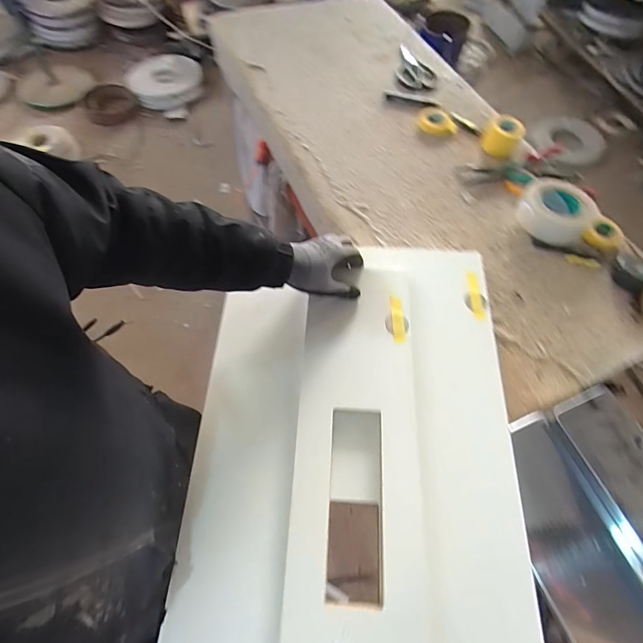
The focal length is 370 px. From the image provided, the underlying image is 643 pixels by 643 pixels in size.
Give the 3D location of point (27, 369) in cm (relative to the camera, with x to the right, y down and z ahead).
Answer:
(-15.7, 2.6, 19.8)

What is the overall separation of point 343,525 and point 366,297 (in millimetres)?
1035

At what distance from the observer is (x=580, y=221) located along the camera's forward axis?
660 millimetres

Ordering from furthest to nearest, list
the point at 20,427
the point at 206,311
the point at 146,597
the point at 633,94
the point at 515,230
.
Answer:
the point at 633,94 > the point at 206,311 > the point at 515,230 > the point at 146,597 > the point at 20,427

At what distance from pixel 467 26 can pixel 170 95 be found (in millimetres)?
1581

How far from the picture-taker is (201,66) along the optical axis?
6.858 feet

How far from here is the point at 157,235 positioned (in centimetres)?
42.2

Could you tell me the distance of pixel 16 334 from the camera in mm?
196

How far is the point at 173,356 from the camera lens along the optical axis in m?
1.55

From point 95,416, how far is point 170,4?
9.011ft

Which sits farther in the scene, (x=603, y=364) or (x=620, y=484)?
(x=603, y=364)

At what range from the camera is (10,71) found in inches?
80.48

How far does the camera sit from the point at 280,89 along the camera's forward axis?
2.885ft

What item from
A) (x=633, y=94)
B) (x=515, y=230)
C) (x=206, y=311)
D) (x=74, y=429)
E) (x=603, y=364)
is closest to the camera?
(x=74, y=429)

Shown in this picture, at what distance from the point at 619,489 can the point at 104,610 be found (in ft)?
1.90

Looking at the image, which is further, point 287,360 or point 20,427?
point 287,360

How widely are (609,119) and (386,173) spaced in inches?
84.71

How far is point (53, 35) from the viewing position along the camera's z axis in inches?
79.96

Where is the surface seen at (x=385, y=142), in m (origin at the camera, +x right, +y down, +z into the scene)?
(0.136, -0.381, 0.790)

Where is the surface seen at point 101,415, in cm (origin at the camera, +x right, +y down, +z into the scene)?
(-15.7, 6.7, 26.6)

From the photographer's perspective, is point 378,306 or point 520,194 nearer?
point 378,306

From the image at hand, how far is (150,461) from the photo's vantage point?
0.38 meters

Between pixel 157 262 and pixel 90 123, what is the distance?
218.2 cm
